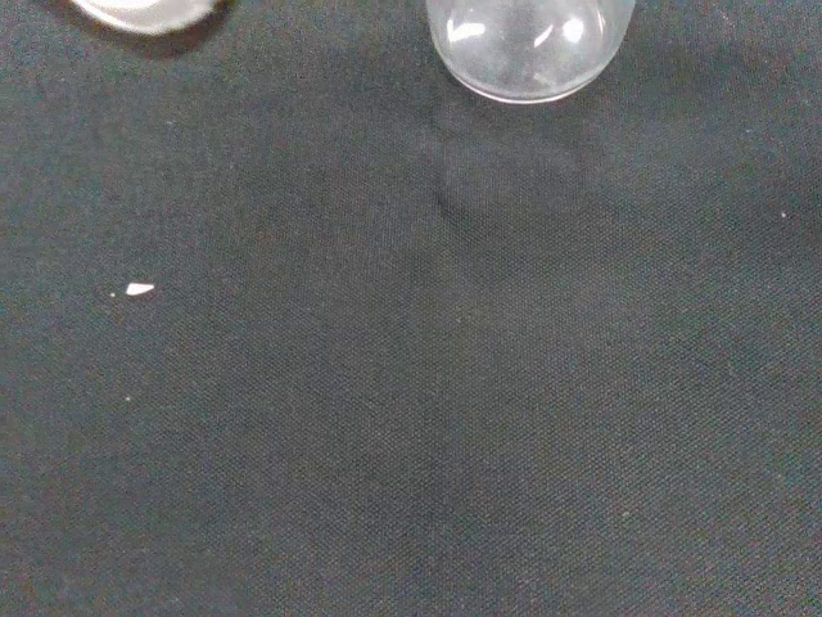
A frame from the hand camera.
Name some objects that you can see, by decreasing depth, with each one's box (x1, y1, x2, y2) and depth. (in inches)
- clear glass cup: [426, 0, 634, 103], 7.6 in
- small white fragment: [126, 283, 155, 296], 7.3 in

